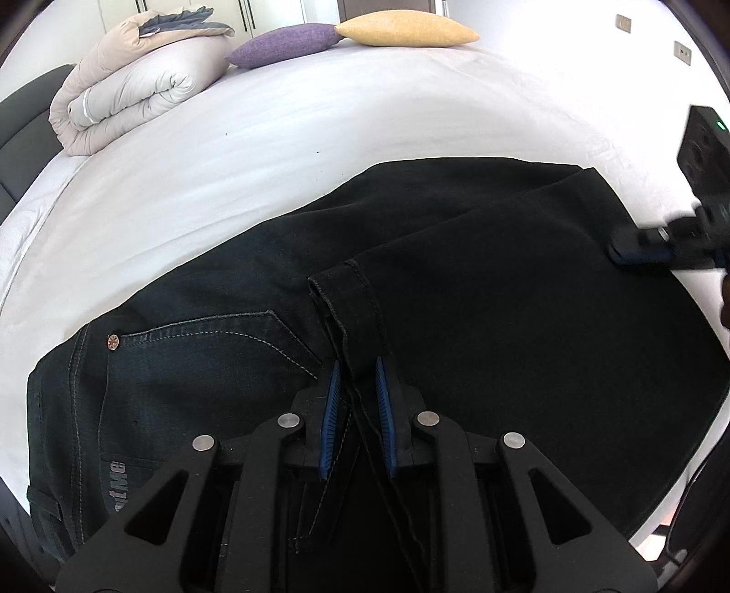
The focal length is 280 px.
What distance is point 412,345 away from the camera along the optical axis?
0.14 metres

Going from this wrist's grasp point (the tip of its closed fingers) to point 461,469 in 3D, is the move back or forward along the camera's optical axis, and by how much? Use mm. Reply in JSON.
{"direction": "back", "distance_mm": 72}

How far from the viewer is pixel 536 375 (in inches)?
5.13

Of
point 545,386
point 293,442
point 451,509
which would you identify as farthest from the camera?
point 545,386

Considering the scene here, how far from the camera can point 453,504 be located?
47 mm

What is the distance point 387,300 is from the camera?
139 mm

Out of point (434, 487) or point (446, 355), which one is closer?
point (434, 487)

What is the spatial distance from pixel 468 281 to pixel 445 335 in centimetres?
3.2

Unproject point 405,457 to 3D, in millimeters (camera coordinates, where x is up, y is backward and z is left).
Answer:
(-44, -68, -13)

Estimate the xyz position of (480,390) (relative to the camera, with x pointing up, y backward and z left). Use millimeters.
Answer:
(-48, -128, -62)

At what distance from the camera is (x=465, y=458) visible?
62 mm

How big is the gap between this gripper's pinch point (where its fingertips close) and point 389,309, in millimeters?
33

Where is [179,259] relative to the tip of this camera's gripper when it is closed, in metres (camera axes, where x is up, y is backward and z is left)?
(0.069, -0.096, 0.169)

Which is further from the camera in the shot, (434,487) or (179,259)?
(179,259)

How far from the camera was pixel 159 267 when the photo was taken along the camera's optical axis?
22.4cm

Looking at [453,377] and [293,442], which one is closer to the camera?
[293,442]

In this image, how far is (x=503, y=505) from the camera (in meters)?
0.05

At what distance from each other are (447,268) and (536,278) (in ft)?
0.19

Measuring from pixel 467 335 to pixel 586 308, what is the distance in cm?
8.6

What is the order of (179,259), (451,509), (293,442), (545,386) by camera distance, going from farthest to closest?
(179,259)
(545,386)
(293,442)
(451,509)

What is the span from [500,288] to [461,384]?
0.06 metres

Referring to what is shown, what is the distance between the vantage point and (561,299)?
0.449 feet

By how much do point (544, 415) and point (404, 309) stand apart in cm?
10.4

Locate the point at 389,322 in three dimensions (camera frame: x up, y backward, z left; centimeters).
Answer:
(-1.3, -13.8, -1.5)

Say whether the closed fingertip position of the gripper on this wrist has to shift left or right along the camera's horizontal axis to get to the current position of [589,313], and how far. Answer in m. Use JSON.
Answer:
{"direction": "right", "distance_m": 0.141}

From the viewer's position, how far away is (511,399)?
12.8 cm
